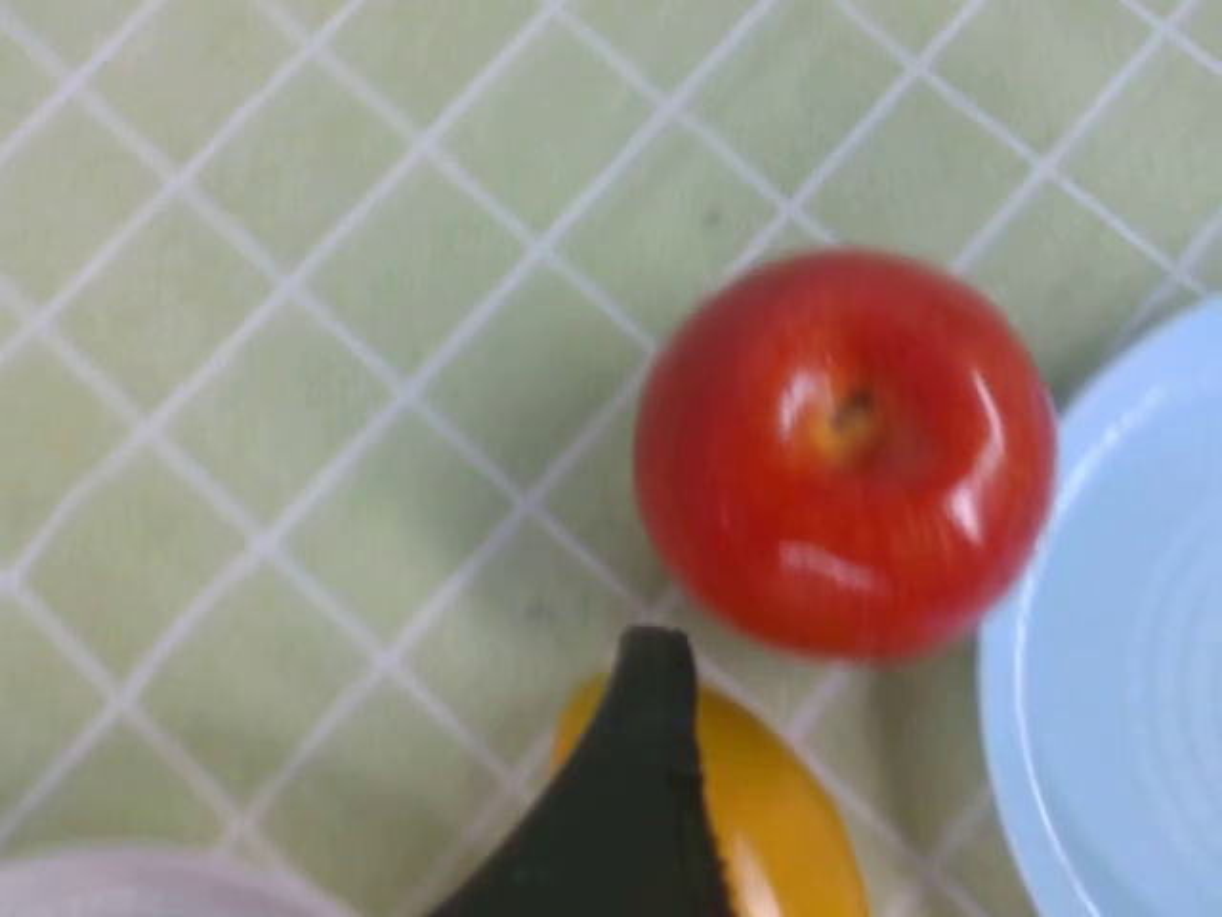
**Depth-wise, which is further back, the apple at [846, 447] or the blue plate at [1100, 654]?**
blue plate

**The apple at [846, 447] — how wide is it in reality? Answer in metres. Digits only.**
0.075

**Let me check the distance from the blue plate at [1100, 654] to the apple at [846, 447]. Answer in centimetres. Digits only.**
9.3

